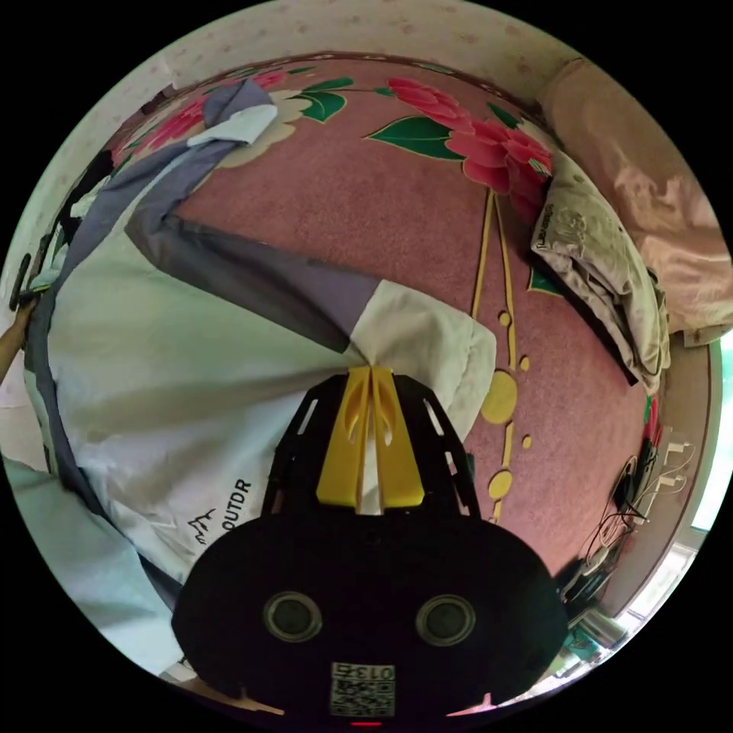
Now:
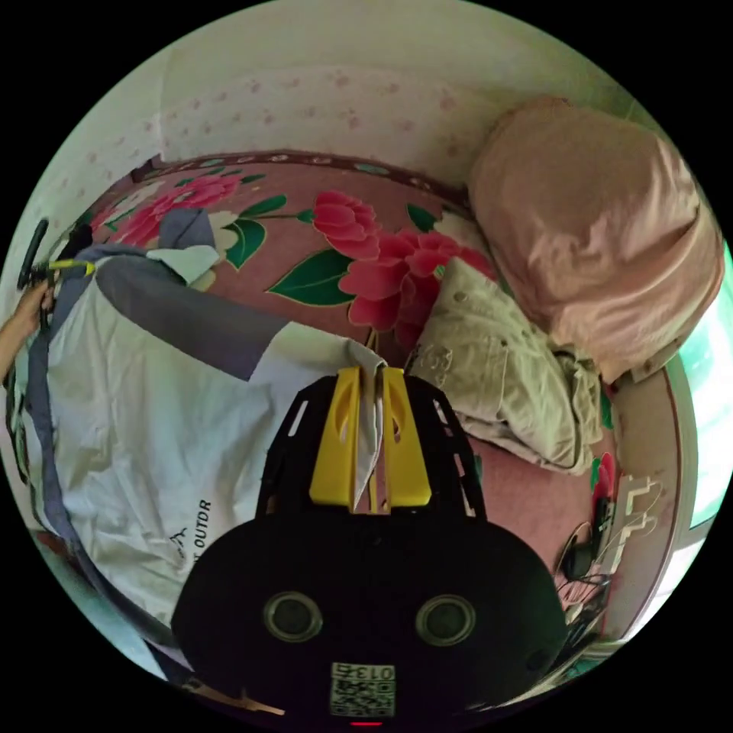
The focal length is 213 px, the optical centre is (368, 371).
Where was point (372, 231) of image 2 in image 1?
[461, 114]
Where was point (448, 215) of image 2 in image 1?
[527, 122]
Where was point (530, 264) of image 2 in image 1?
[616, 187]
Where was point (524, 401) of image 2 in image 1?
[639, 285]
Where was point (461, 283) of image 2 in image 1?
[576, 171]
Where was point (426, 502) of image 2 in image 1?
on the gripper
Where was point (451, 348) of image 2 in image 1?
[583, 215]
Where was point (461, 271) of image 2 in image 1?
[571, 162]
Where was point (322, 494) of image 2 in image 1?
on the gripper
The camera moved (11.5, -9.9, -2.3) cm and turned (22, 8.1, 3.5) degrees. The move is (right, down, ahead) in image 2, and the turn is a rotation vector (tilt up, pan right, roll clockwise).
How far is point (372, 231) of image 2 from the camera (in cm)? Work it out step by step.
Match in image 1: (461, 114)
Lens distortion: too large to triangulate
Depth ≈ 46.3 cm
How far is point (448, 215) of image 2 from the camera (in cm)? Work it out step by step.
Match in image 1: (527, 122)
Lens distortion: too large to triangulate
Depth ≈ 62.0 cm
